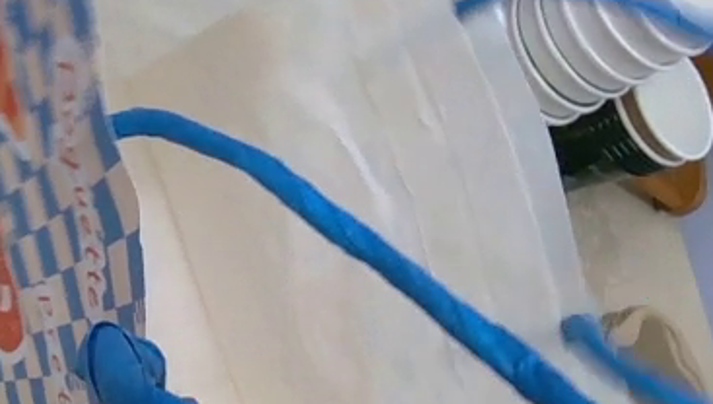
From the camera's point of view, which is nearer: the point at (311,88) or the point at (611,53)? the point at (311,88)
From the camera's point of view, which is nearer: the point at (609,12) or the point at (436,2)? the point at (436,2)
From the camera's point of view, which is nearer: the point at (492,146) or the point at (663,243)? the point at (492,146)
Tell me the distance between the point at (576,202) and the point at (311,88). 0.520 m
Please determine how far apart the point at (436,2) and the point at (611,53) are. 0.270 m
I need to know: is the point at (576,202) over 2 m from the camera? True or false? false
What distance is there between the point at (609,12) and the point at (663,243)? 0.375 m
